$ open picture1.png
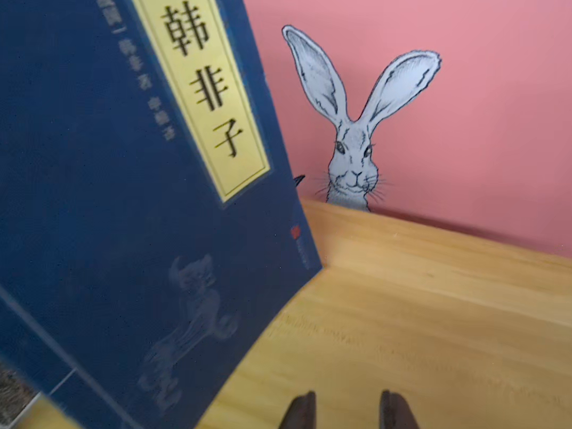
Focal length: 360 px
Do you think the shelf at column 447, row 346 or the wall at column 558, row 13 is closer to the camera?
The shelf

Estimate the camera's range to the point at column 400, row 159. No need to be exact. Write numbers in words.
Sixteen inches

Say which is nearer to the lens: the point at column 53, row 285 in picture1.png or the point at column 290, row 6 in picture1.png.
The point at column 53, row 285 in picture1.png

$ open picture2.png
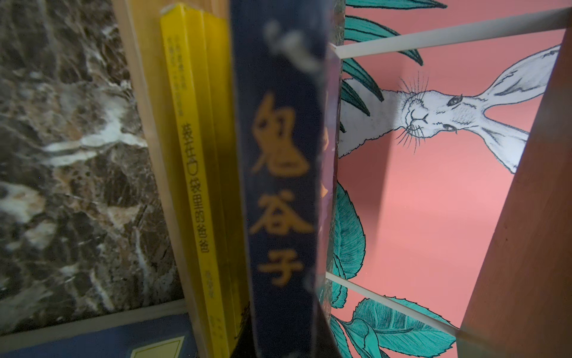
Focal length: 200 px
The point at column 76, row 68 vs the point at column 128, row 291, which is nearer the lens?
The point at column 76, row 68

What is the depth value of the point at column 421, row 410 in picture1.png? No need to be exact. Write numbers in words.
Seven inches

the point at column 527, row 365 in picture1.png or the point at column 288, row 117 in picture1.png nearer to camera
The point at column 527, row 365 in picture1.png

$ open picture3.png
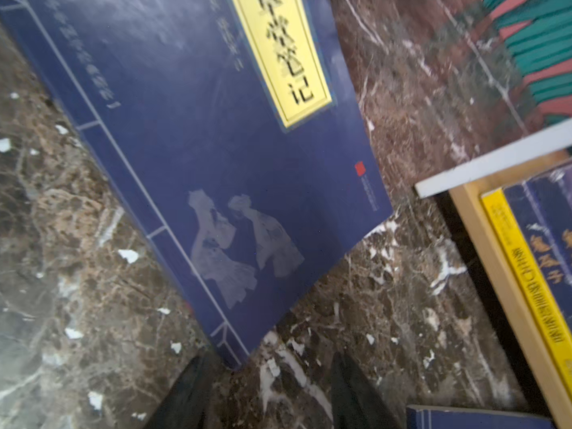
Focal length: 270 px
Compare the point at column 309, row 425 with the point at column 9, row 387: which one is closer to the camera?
The point at column 9, row 387

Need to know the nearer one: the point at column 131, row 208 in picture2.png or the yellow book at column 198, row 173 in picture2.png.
The yellow book at column 198, row 173 in picture2.png

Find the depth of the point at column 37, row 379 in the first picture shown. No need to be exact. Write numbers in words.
Five inches

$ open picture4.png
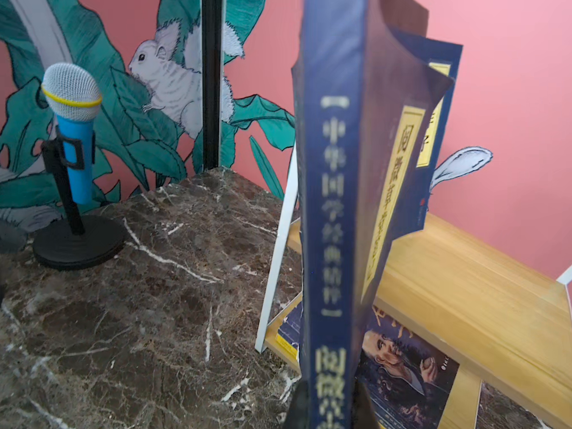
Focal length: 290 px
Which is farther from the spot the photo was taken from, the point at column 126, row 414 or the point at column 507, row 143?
The point at column 507, row 143

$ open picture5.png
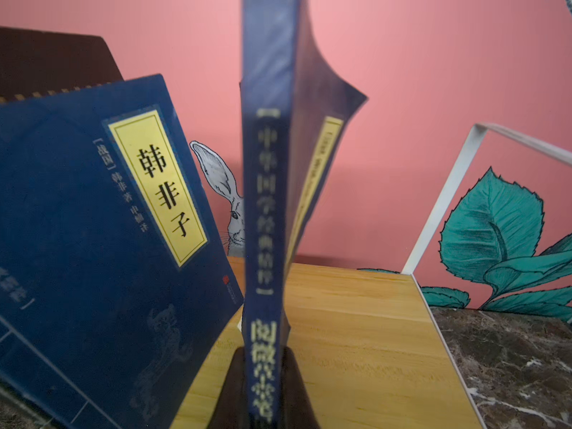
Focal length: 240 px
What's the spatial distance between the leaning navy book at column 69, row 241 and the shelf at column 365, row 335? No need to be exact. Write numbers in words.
Nine inches

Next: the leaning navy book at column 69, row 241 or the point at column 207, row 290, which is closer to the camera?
The leaning navy book at column 69, row 241

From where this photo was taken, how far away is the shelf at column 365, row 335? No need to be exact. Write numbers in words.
Nine inches

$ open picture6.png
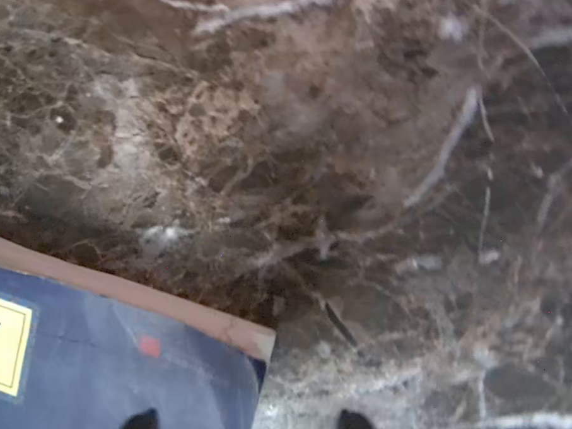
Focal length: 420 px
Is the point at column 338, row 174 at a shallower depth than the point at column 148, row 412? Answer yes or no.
No

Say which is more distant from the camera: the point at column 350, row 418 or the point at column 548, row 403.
The point at column 548, row 403

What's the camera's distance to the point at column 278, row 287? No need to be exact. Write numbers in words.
Six inches

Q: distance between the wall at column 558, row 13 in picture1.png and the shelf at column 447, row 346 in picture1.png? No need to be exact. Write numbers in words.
Eleven inches

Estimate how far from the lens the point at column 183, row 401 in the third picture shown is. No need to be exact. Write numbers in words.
Three inches

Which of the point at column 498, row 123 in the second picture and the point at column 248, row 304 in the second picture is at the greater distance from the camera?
The point at column 498, row 123 in the second picture

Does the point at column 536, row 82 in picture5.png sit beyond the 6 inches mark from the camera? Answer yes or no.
Yes

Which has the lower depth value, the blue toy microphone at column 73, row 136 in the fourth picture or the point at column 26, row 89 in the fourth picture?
The blue toy microphone at column 73, row 136 in the fourth picture

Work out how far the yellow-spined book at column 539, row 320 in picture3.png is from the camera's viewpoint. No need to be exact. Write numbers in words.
Seven inches

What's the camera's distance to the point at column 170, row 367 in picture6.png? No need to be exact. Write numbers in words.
Five inches

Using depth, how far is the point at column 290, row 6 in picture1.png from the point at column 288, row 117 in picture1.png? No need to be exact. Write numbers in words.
Five inches

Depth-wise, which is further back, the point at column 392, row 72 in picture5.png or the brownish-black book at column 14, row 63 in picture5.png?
The point at column 392, row 72 in picture5.png

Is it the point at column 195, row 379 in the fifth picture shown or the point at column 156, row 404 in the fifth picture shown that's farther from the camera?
The point at column 195, row 379 in the fifth picture shown

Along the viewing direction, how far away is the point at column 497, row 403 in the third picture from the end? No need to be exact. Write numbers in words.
Fifteen inches

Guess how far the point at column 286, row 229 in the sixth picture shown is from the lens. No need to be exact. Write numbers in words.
Six inches

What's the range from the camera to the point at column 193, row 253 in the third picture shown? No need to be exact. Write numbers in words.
Five inches

